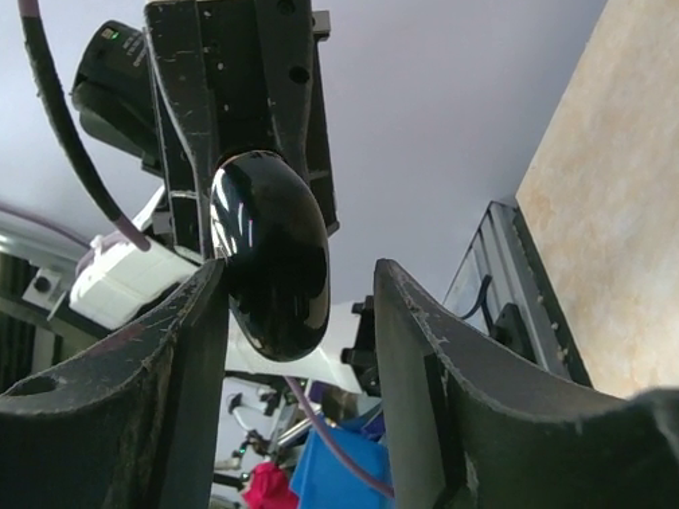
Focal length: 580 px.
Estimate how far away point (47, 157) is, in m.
0.82
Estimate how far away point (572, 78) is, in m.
0.62
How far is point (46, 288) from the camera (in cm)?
86.1
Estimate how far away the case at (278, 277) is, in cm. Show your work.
Physical span ≈ 5.5 cm
Edges: (246, 152), (300, 357)
Span in pixels = √((300 - 246)² + (357 - 152)²) = 212 px
Depth = focal length · physical span / span in pixels = 580 · 5.5 / 212 = 15.0 cm
